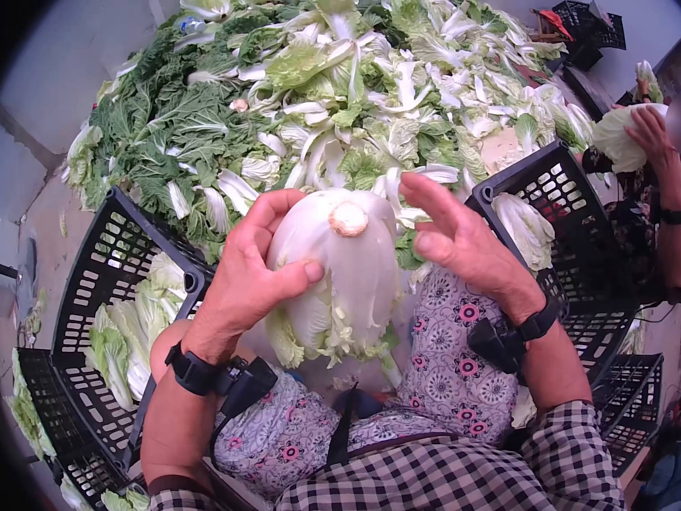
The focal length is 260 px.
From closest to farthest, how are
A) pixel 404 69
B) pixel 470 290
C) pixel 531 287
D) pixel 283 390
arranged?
pixel 531 287 < pixel 470 290 < pixel 283 390 < pixel 404 69

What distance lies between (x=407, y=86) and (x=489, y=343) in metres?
0.67

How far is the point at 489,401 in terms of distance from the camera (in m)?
0.24

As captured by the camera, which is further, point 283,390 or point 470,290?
point 283,390

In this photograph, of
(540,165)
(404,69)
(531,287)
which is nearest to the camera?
(531,287)

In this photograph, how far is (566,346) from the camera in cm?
18.9

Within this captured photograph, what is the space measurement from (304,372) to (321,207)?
0.52m

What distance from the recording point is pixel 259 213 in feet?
0.63

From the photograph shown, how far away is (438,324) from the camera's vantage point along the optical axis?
28.9 centimetres

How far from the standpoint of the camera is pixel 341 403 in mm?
559

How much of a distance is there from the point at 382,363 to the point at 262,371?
0.41 metres

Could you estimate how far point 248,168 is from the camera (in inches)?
21.42

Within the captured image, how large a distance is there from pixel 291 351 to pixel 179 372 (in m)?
0.13

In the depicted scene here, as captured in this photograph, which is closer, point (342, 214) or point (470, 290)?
point (342, 214)

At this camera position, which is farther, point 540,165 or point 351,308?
point 540,165

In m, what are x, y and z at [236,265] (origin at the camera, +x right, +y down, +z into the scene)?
(-0.077, 0.007, 0.183)

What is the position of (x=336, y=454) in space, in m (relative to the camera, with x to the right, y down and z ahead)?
(-0.012, 0.236, 0.246)

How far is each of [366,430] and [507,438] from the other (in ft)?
0.69

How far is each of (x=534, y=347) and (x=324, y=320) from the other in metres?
0.22

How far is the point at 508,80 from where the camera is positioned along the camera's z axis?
0.75m

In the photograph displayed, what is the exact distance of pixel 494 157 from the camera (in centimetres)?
68.2

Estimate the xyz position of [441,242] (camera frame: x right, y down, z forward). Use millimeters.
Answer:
(82, -11, 203)

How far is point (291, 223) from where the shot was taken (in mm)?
191
